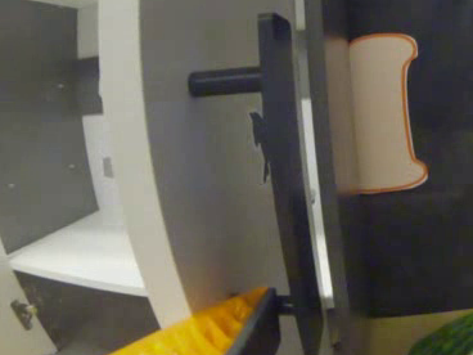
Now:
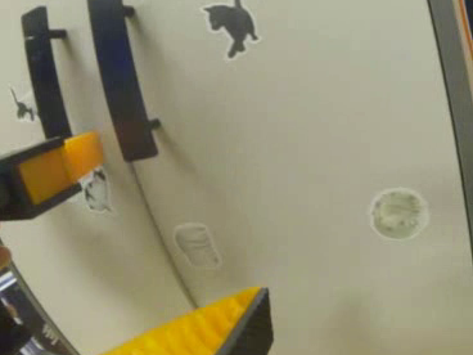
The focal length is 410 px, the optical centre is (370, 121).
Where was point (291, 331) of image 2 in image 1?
out of view
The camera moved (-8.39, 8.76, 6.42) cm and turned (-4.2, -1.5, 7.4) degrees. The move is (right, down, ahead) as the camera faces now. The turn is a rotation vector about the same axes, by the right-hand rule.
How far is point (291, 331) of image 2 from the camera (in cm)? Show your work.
Same point in image 1: out of view, so can't triangulate
Depth by eye ≈ 33.4 cm
